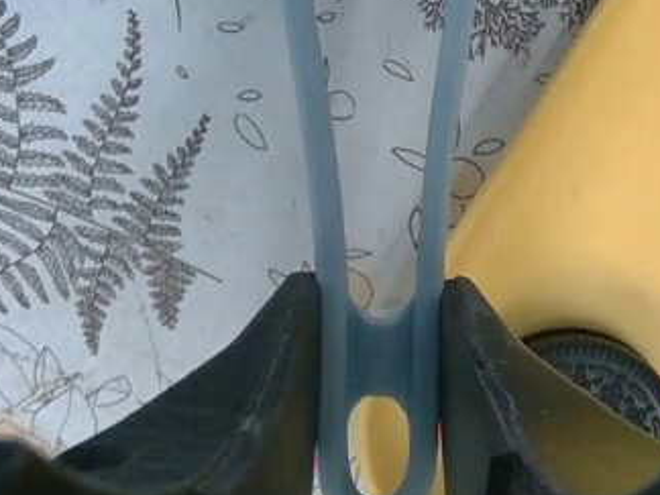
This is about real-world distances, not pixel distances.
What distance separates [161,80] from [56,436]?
3.45 inches

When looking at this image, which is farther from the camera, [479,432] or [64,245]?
[64,245]

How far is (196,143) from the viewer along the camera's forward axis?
0.20 m

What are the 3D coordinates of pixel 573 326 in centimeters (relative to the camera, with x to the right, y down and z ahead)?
(5.4, 1.7, 19.4)

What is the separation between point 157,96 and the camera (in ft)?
0.65

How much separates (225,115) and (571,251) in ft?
0.27

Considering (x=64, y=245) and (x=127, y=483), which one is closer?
(x=127, y=483)

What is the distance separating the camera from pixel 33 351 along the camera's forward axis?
21.2 cm

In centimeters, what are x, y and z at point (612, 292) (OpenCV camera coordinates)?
(6.2, 1.0, 19.2)

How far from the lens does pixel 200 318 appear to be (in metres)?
0.21

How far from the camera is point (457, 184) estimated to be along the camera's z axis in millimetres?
194

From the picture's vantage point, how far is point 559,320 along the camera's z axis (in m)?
0.19

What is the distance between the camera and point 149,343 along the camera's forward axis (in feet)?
0.68

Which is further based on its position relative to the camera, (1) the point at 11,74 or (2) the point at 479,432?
(1) the point at 11,74

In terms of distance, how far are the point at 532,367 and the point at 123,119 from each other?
128 millimetres

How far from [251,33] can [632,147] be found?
0.09 m

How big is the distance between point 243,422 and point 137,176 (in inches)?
4.92

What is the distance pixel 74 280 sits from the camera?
208 mm

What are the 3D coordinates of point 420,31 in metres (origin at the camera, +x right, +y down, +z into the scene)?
(0.020, -0.047, 0.190)

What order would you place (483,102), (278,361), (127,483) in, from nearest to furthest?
(127,483) < (278,361) < (483,102)

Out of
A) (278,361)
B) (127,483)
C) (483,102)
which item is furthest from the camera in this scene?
(483,102)

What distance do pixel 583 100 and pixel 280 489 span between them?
126mm

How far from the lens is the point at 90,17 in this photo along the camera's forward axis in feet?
0.65
